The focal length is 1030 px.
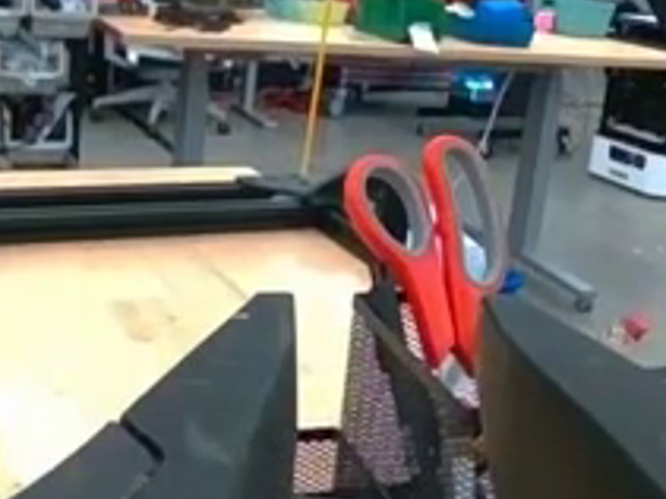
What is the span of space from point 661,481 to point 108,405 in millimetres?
477

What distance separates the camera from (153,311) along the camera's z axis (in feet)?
2.083

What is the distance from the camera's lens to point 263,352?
89 millimetres

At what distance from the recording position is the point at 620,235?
3.929 metres

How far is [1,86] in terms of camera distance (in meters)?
2.268

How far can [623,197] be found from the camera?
445.4 cm

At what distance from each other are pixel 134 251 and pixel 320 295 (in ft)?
0.468

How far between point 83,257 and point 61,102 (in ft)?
5.671

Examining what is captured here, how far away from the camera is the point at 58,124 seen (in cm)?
237.1

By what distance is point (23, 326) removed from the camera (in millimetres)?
593

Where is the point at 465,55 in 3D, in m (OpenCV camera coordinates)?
(0.335, -0.496, 2.571)

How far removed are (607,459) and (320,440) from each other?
1.282 feet

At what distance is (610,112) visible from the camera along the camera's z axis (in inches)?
183.67

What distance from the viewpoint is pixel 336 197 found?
826 mm

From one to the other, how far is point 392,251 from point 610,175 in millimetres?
4429

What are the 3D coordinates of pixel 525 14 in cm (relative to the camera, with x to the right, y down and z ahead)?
(53.6, -66.1, 282.3)

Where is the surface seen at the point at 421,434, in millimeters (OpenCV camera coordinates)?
(33, 69, 397)
